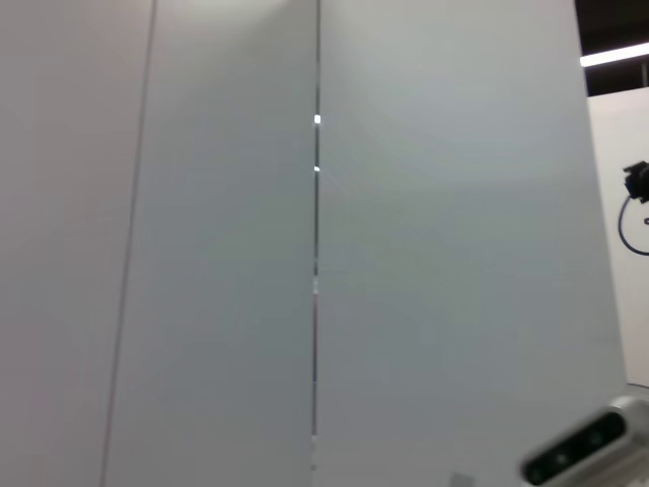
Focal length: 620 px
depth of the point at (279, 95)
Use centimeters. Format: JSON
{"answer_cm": 90.9}

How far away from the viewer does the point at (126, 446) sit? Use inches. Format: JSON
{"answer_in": 21.6}

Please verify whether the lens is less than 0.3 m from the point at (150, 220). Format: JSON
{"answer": false}

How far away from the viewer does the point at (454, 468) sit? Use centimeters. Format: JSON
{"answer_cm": 79.8}

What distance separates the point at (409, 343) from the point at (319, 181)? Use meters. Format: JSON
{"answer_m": 0.295}

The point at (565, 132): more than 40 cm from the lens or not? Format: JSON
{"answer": true}

